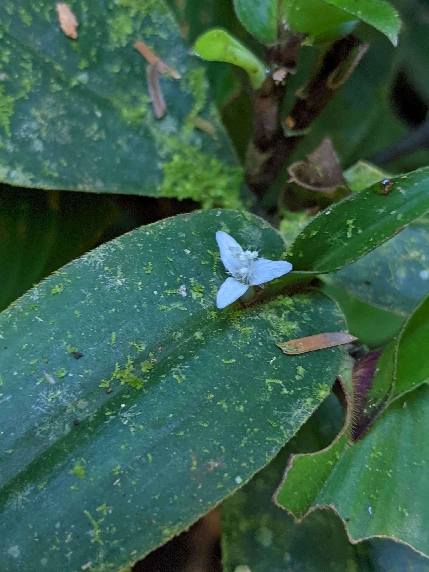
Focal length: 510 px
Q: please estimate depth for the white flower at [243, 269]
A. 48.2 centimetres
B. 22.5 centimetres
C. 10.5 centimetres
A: C.
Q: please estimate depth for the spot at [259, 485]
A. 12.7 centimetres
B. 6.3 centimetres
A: A.
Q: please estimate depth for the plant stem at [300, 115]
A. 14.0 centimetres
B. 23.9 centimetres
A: A.
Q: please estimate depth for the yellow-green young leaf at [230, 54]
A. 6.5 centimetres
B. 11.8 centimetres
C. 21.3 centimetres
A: B.
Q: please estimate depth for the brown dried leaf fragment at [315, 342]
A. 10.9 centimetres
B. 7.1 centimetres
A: A.
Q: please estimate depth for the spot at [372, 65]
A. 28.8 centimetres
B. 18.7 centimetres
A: B.
